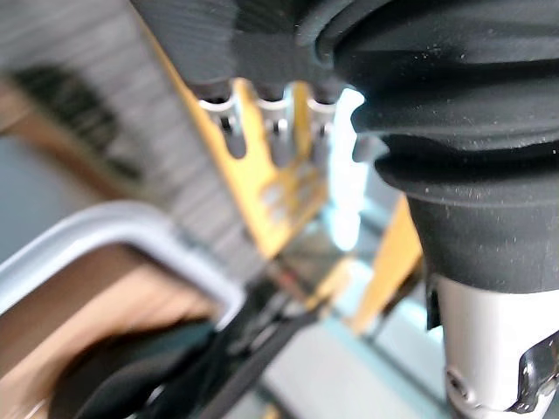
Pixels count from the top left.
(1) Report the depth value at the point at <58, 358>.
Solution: 0.251m
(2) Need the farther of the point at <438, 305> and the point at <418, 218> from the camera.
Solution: the point at <438, 305>
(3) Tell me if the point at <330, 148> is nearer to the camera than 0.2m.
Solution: yes
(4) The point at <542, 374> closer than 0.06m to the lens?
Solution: no
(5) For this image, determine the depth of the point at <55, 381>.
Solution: 0.262m
